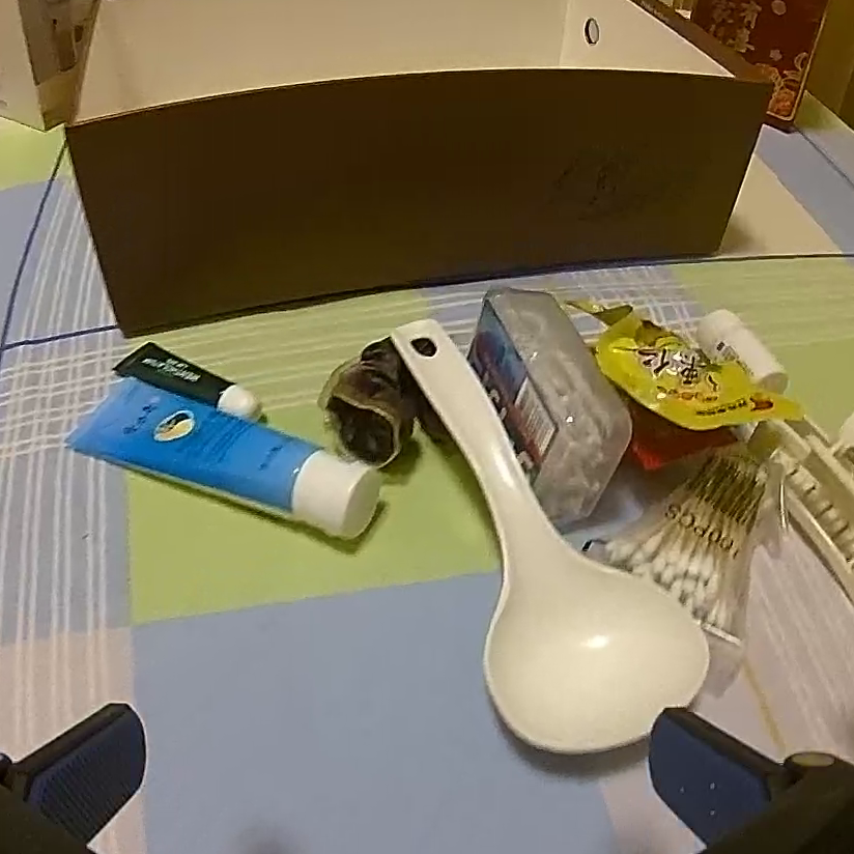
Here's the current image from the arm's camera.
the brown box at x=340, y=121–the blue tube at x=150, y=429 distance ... 6.0 inches
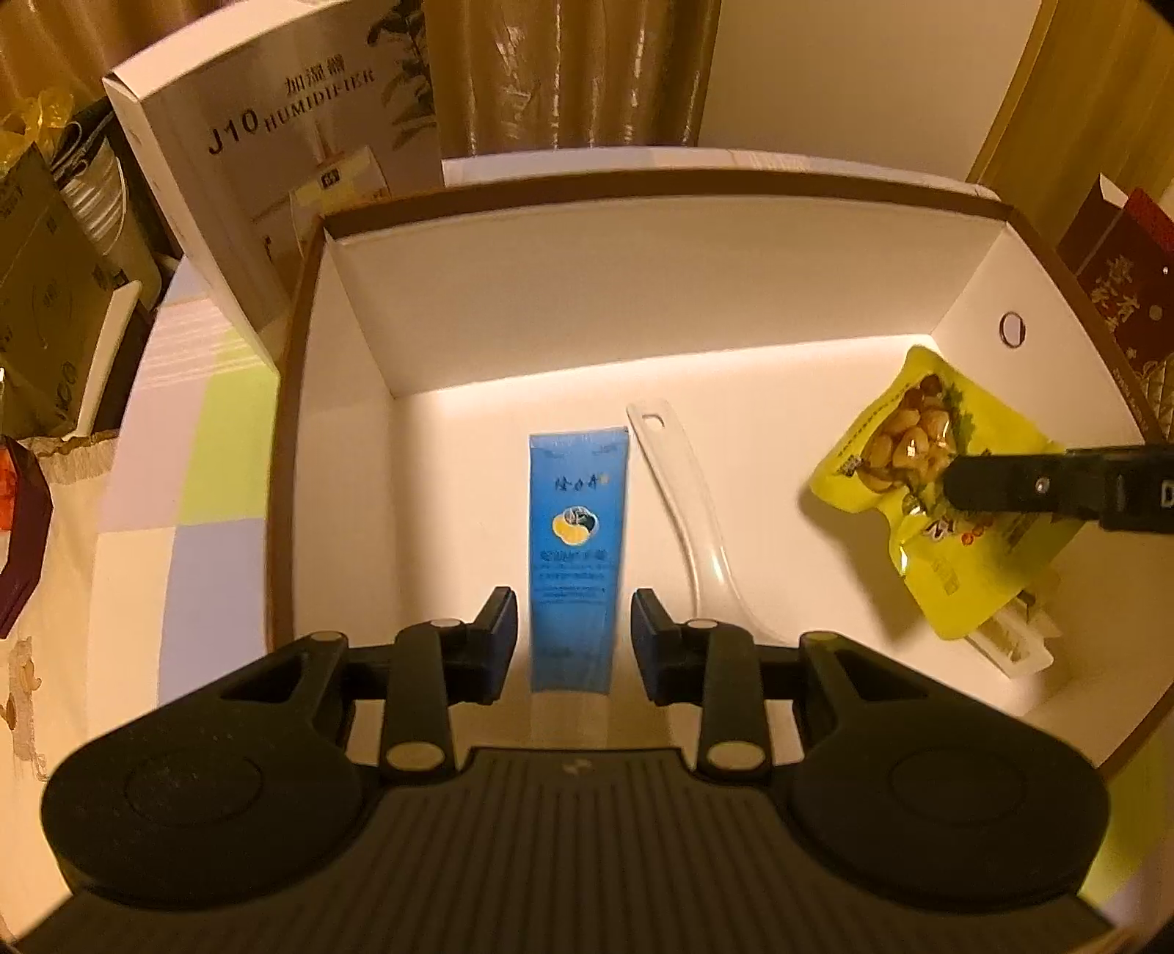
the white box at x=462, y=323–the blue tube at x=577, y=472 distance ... 3.3 inches
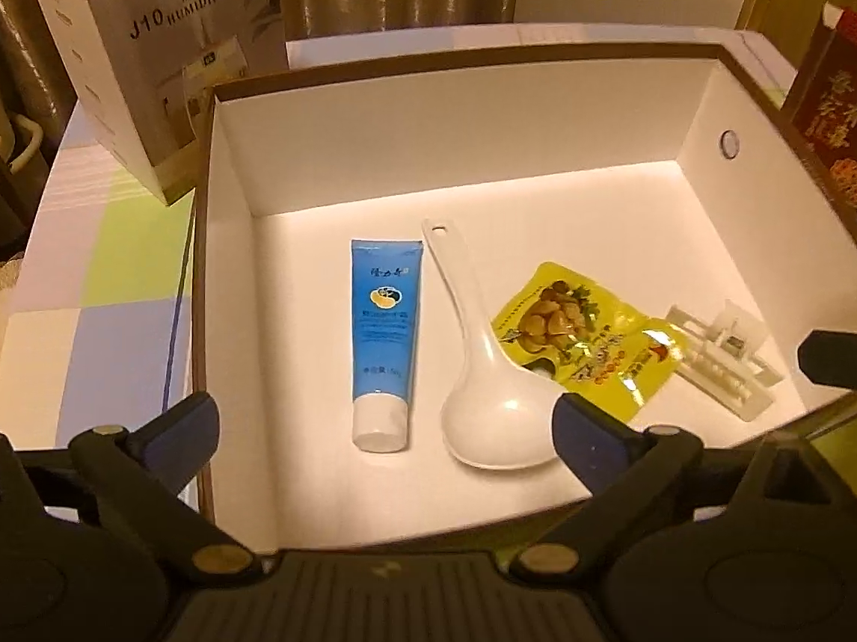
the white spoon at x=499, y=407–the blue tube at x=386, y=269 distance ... 4.4 inches
